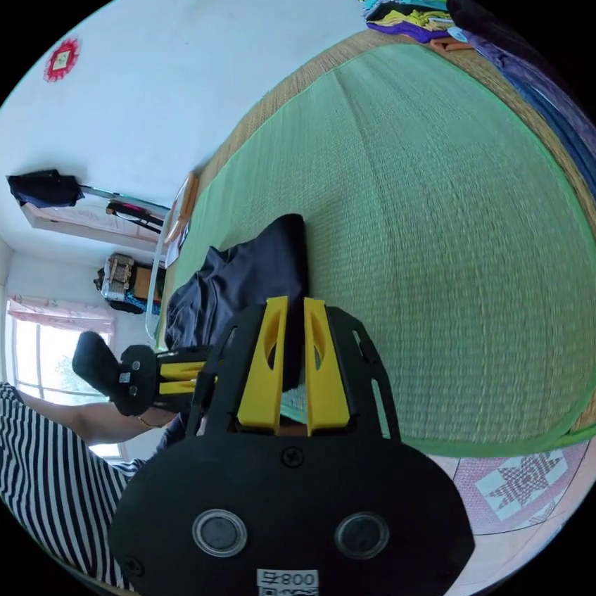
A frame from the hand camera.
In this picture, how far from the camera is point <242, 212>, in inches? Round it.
23
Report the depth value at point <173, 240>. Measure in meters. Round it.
1.33
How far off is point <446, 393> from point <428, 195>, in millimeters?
248
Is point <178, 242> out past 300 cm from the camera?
No
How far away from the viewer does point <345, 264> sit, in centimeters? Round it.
29
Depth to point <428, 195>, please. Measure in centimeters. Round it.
21
